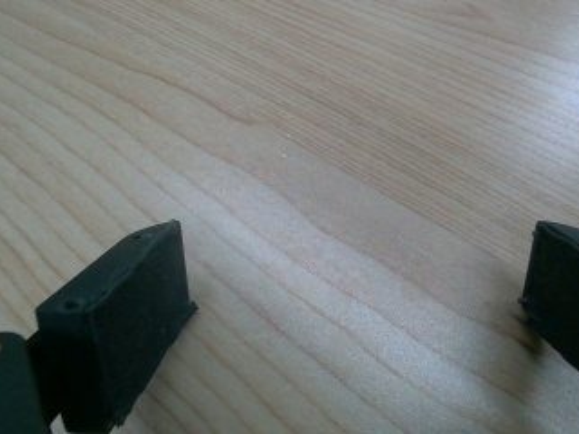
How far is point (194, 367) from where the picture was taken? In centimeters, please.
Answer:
9.5 cm
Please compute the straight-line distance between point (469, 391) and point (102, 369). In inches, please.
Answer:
3.0 in
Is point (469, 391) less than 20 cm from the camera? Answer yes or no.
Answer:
Yes
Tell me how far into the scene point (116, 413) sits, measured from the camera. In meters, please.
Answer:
0.067 m
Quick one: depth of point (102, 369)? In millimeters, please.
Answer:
63 mm
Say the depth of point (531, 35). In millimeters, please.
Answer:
140 mm
